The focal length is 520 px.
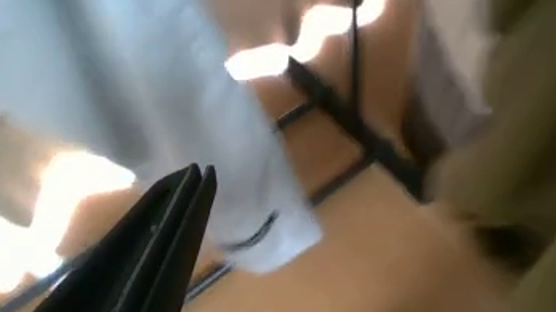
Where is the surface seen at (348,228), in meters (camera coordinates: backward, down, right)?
(-0.829, 0.115, 0.116)

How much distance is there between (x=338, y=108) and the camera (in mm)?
901

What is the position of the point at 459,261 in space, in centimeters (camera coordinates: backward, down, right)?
(-78.0, 16.5, 28.6)

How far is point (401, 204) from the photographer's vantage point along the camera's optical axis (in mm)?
838

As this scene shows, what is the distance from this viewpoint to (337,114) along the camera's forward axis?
0.903m

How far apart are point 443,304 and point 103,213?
56.6 centimetres

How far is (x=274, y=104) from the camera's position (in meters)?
0.923

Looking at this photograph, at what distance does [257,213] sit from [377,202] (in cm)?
42.6

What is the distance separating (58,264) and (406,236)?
0.523m

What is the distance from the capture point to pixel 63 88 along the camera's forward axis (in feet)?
1.053

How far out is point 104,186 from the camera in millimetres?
931

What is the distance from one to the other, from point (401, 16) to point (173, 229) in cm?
90.6

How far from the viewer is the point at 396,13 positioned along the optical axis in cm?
95.7

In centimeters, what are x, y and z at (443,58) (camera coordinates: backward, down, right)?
(-62.3, -12.0, 20.3)

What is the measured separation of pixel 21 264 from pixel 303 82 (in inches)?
20.01

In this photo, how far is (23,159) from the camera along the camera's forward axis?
0.804m

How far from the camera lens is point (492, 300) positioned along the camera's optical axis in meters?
0.751

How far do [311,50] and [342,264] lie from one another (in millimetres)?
355
